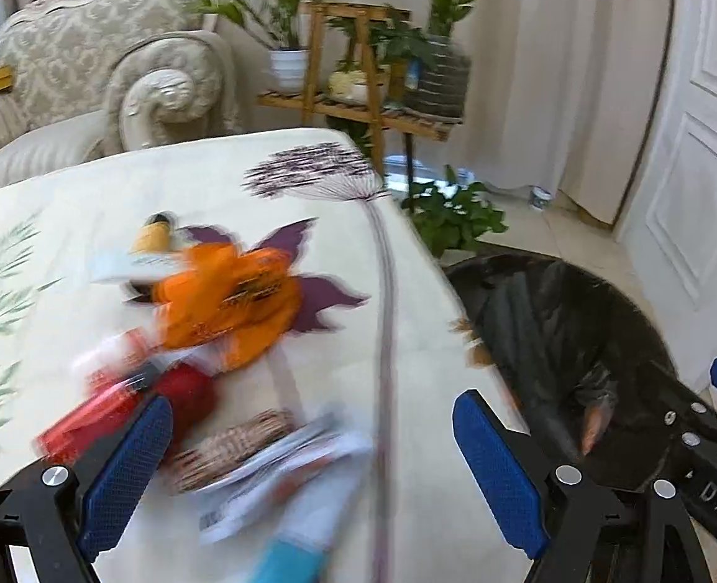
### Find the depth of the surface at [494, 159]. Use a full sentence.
The camera is separated from the surface at [494, 159] by 5 ft.

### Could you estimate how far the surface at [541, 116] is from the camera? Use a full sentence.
Looking through the camera, the surface at [541, 116] is about 4 ft away.

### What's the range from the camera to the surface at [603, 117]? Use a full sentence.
The range from the camera to the surface at [603, 117] is 4 ft.

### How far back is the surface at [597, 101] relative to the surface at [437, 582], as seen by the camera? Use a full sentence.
How much farther the surface at [597, 101] is than the surface at [437, 582] from the camera: 4 ft.

